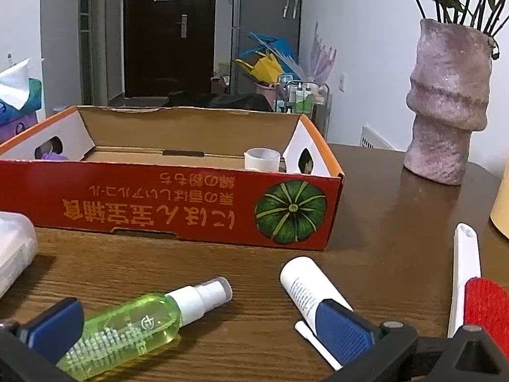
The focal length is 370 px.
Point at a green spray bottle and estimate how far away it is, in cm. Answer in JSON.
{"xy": [127, 332], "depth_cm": 18.9}
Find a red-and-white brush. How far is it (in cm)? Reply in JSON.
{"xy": [481, 303], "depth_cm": 19.5}
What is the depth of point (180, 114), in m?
0.486
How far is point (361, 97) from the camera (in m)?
1.441
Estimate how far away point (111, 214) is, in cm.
31.0
